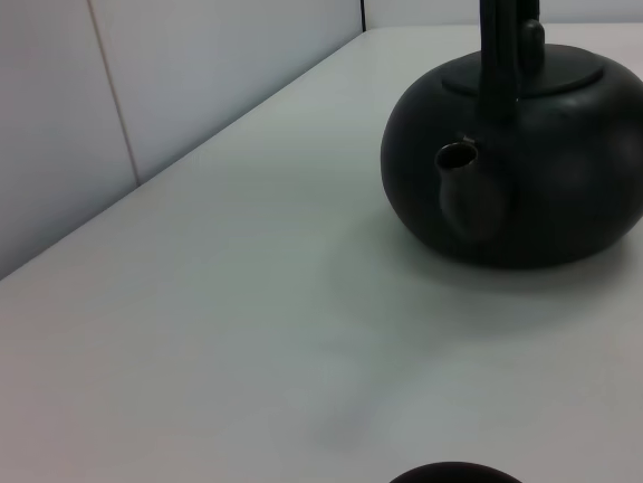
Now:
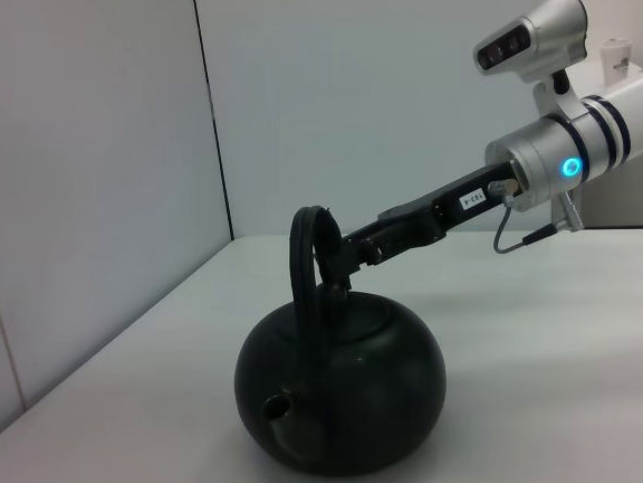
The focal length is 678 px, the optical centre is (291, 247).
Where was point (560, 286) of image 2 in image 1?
out of view
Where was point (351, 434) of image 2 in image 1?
[537, 211]
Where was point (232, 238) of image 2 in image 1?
[364, 29]
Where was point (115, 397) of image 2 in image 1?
[235, 178]
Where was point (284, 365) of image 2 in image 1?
[454, 121]
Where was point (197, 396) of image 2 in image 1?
[327, 180]
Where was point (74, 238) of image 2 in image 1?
out of view
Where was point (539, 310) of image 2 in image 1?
out of view
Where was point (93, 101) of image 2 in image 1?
out of view
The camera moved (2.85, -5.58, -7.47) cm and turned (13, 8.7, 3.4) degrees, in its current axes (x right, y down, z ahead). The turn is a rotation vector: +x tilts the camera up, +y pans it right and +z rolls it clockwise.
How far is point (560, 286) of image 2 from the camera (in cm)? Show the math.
In image 1: out of view, so can't triangulate
Estimated depth ≈ 63.2 cm
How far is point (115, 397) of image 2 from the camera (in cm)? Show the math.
In image 1: (235, 178)
Lens distortion: small
Corrected for the turn = (235, 178) rotated by (-13, -8.7, -3.4) degrees = (129, 340)
Parallax in y = 340 − 397 = -57 px
Pixels from centre = 340 − 247 = 93 px
Depth = (focal length × move down − pixels from centre × move ahead) / parallax = (678 × (-5.58) − 93 × (-7.47)) / (-57) = (-3783.24 − (-694.71)) / (-57) = -3088.53 / (-57) = 54.2 cm
